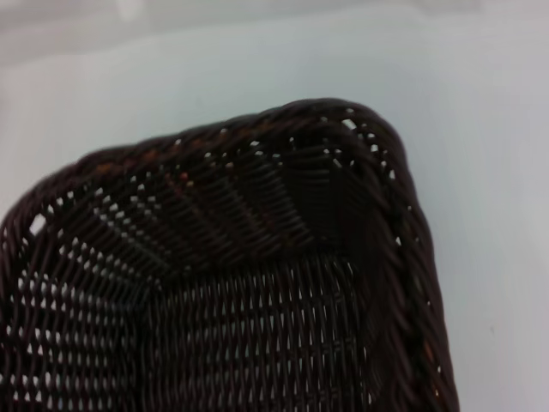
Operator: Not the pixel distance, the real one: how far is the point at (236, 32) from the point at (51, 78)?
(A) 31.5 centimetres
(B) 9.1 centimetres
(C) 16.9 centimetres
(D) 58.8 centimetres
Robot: C
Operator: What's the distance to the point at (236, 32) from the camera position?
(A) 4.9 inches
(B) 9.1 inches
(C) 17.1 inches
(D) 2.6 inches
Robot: C
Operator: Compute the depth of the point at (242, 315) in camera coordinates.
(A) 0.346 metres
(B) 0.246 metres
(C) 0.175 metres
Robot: A
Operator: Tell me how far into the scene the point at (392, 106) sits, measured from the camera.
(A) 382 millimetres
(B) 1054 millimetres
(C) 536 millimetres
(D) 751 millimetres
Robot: A
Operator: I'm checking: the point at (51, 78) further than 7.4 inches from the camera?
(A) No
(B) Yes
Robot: B
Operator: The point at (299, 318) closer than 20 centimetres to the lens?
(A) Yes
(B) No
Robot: B
